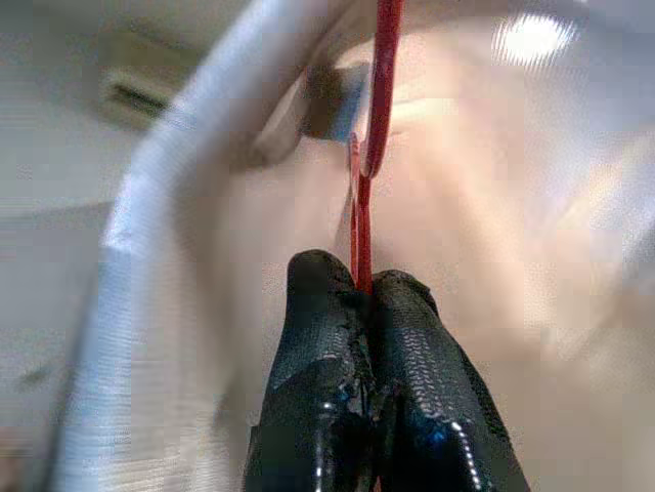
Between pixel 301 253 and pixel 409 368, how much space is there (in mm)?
31

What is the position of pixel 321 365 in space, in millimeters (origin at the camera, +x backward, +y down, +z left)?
(-58, 17, 1)

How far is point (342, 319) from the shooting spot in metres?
0.066

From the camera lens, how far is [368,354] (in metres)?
0.068

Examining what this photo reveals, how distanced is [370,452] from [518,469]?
0.73 inches

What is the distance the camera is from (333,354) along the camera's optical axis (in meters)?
0.061

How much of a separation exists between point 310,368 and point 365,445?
0.043 ft

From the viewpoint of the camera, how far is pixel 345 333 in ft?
0.212

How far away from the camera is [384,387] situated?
0.206ft

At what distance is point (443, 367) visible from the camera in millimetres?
62

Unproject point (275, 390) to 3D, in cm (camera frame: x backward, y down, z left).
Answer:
(-5.7, 2.1, 0.7)

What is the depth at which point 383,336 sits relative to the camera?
2.80 inches

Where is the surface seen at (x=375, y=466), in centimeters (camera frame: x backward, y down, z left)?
(-5.6, 3.1, -0.6)

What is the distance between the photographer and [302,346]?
59 millimetres

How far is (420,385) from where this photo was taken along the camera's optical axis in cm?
6.0
